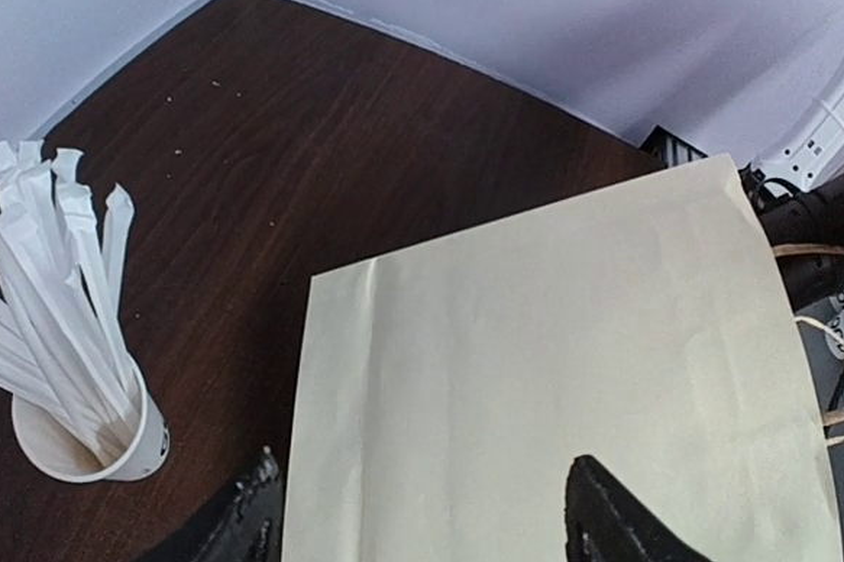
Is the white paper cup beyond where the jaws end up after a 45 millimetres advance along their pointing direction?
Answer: yes
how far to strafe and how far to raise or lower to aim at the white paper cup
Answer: left 215 millimetres and down 117 millimetres
